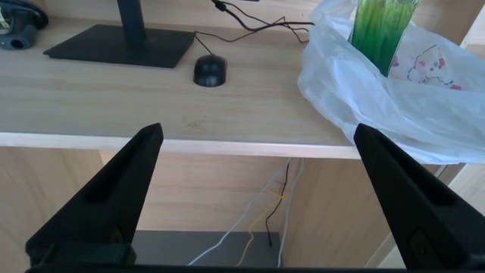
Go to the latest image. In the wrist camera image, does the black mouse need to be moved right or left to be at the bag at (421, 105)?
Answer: right
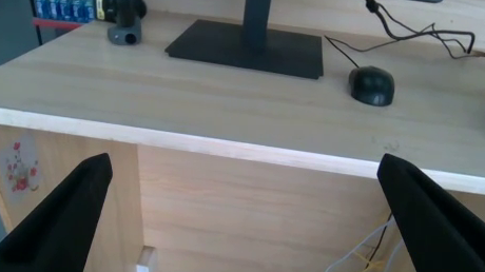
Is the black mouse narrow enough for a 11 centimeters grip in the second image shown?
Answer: yes
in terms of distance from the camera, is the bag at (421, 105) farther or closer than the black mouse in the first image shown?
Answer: closer
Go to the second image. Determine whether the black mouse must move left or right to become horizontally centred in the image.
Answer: left
